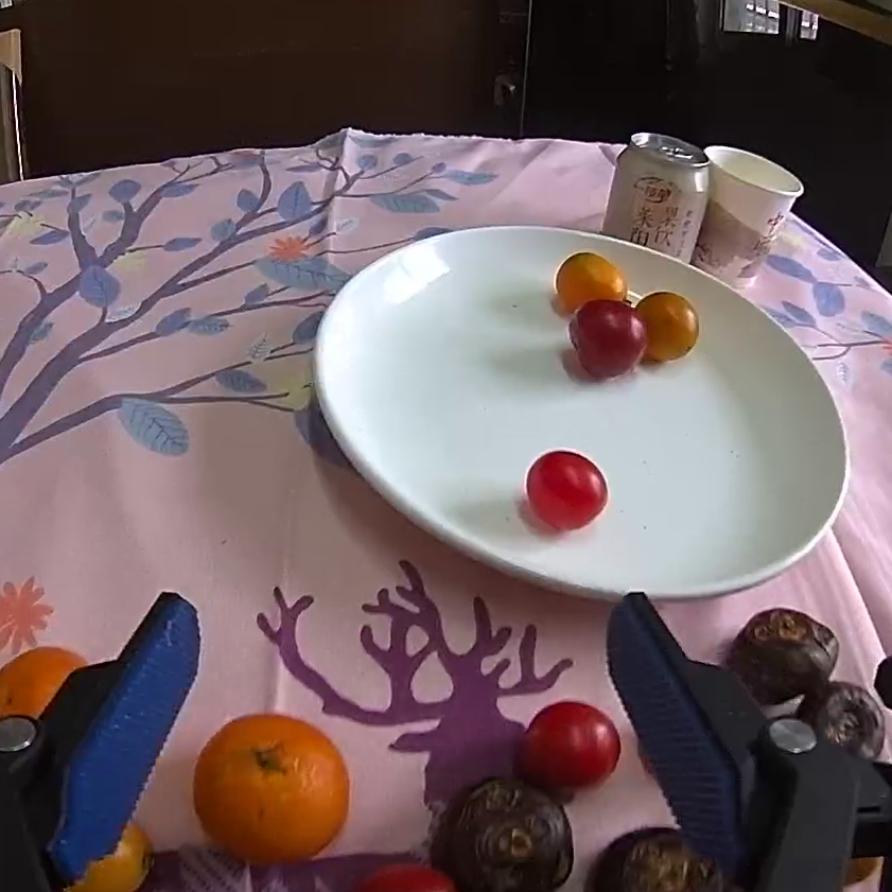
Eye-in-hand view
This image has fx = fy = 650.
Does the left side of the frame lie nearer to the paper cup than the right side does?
no
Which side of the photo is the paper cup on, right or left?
right
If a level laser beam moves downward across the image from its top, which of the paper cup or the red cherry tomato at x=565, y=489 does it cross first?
the paper cup
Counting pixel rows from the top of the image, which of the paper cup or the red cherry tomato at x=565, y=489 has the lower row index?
the paper cup
